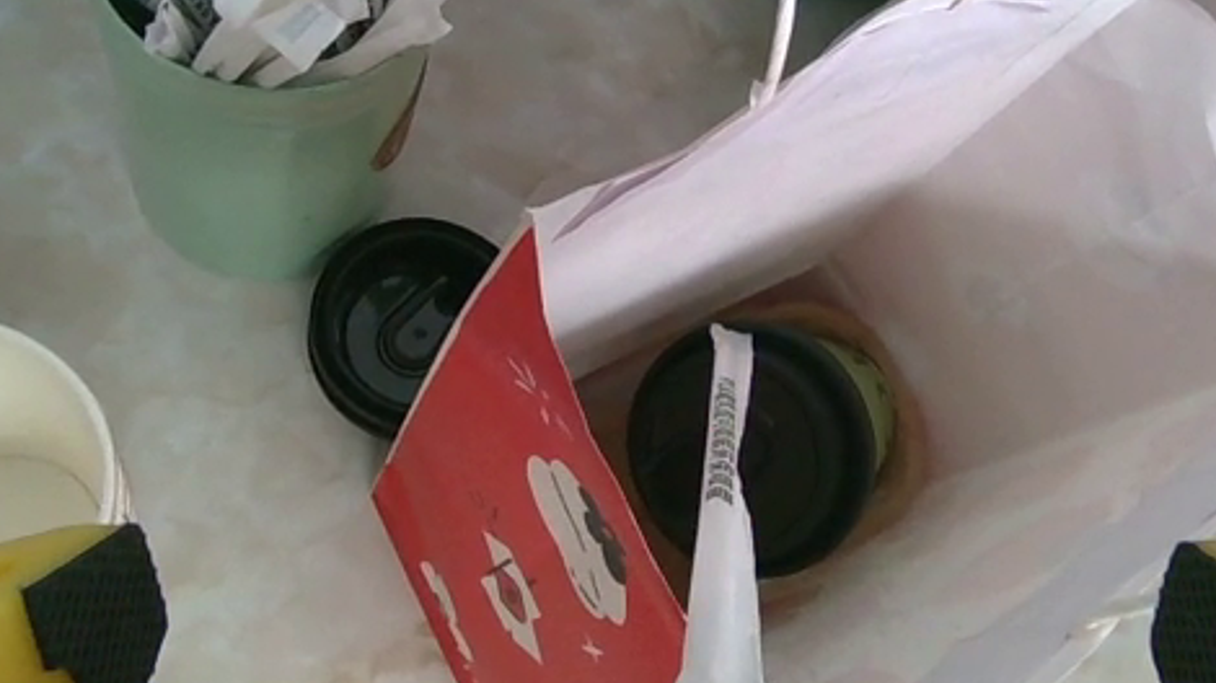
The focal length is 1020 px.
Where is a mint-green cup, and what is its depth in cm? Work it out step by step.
Pixel: (249, 177)
Edges: (117, 116), (382, 175)
Apparent size = √((382 − 117)² + (175 − 116)²) = 271 px
True size ≈ 9.0 cm
Depth = focal length × true size / apparent size = 1020 × 9.0 / 271 = 33.9 cm
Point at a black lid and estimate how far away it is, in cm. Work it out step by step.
Pixel: (399, 280)
Edges: (331, 401), (433, 221)
Apparent size = √((433 − 331)² + (401 − 221)²) = 207 px
True size ≈ 8.3 cm
Depth = focal length × true size / apparent size = 1020 × 8.3 / 207 = 40.9 cm
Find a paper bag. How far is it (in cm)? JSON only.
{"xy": [1124, 288], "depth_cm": 32.7}
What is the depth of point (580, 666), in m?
0.255
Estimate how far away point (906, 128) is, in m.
0.327
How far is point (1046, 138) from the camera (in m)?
0.333
